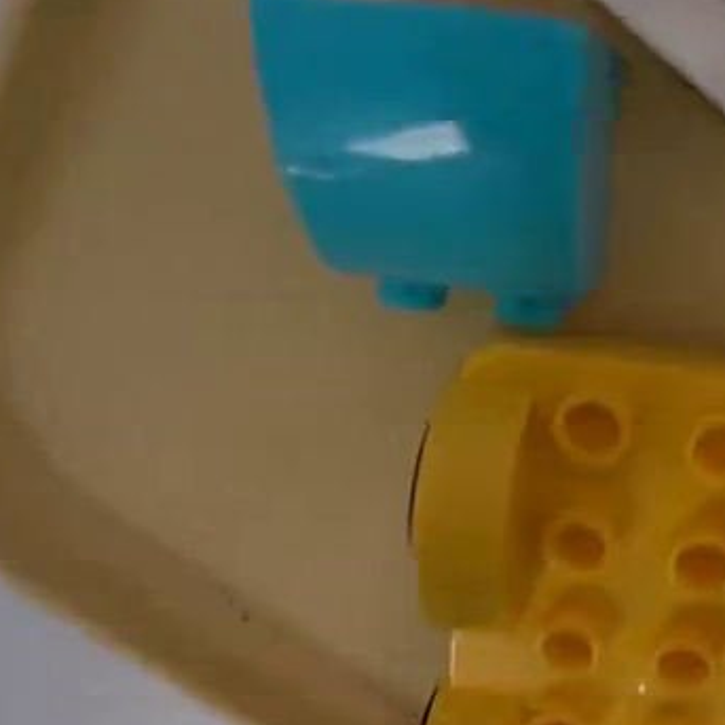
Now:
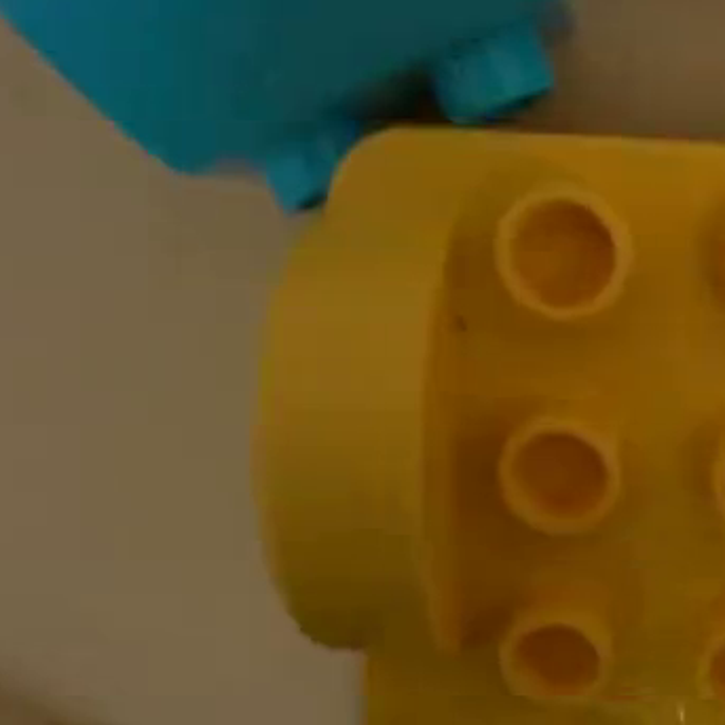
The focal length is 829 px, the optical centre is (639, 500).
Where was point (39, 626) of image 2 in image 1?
[229, 531]
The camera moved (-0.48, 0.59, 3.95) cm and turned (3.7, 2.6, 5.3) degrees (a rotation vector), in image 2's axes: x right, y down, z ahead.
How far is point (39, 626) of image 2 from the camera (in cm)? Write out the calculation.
Same point in image 1: (229, 531)
Lens distortion: too large to triangulate
Estimated depth ≈ 9.3 cm
